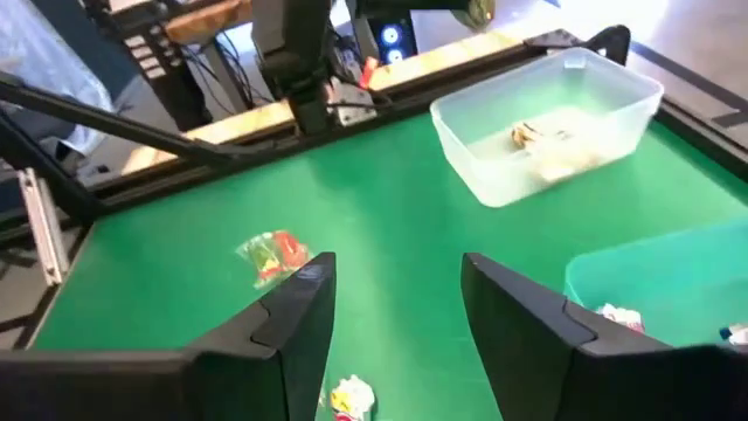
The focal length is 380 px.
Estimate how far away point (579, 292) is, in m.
0.26
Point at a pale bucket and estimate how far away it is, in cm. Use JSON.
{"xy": [544, 122], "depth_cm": 43.9}
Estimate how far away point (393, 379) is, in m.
0.28
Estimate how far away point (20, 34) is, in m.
2.74
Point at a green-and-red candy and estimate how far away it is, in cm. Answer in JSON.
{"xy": [271, 256], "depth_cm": 38.8}
